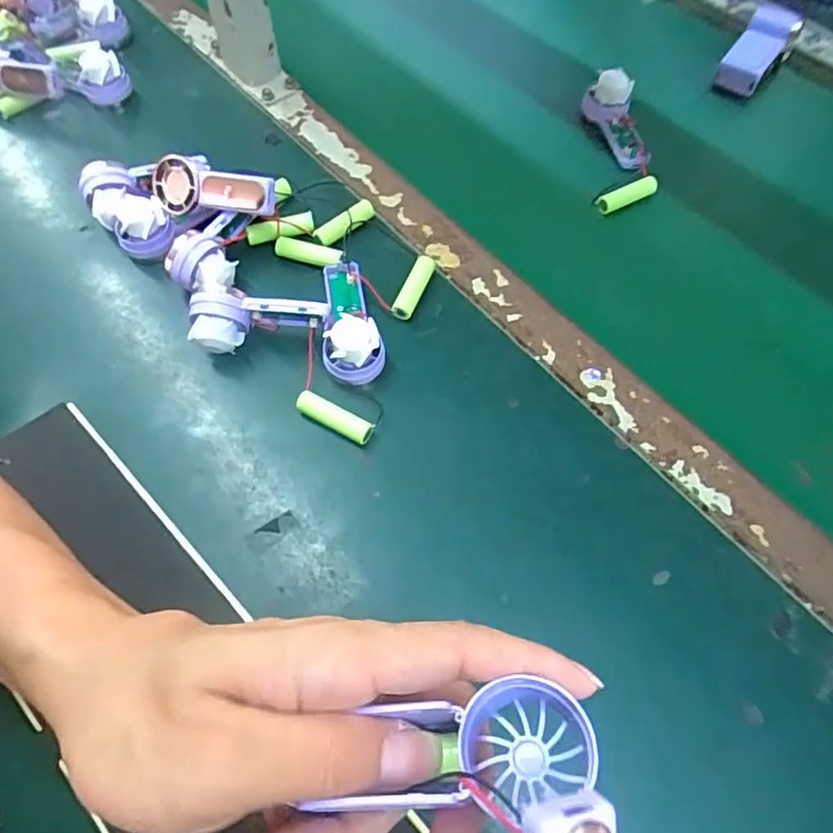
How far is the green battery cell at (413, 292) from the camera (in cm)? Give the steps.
Endpoints: (429, 256), (397, 318)
True size ≈ 4.7 cm
Size in the image = sqrt((429 - 397)^2 + (318 - 256)^2) = 70 px
Focal length ≈ 590 px
Depth = focal length * true size / size in the image = 590 * 4.7 / 70 = 39.6 cm
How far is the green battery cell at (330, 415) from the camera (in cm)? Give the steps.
Endpoints: (297, 398), (370, 437)
True size ≈ 5.2 cm
Size in the image = sqrt((370 - 297)^2 + (437 - 398)^2) = 83 px
Depth = focal length * true size / size in the image = 590 * 5.2 / 83 = 37.0 cm
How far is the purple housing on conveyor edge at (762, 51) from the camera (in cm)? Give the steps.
Endpoints: (787, 9), (728, 94)
True size ≈ 9.0 cm
Size in the image = sqrt((787 - 728)^2 + (94 - 9)^2) = 103 px
Depth = focal length * true size / size in the image = 590 * 9.0 / 103 = 51.6 cm
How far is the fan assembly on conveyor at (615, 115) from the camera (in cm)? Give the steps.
Endpoints: (603, 70), (623, 170)
True size ≈ 8.4 cm
Size in the image = sqrt((623 - 603)^2 + (170 - 70)^2) = 102 px
Depth = focal length * true size / size in the image = 590 * 8.4 / 102 = 48.6 cm
